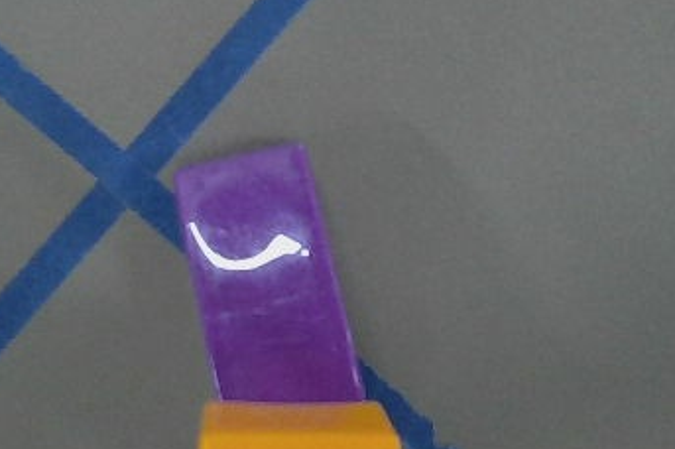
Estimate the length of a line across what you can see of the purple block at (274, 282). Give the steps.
True size ≈ 3.1 cm
Edge pixels: (196, 301), (333, 269)
Size in pixels = √((333 − 196)² + (301 − 269)²) = 141 px
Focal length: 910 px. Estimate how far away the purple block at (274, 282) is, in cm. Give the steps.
Depth = focal length × true size / size in pixels = 910 × 3.1 / 141 = 20.0 cm
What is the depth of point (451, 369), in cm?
23.0
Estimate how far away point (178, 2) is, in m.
0.225
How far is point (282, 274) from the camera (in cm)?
20.0
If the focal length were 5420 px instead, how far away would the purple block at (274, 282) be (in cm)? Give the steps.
Depth = focal length × true size / size in pixels = 5420 × 3.1 / 141 = 119.2 cm
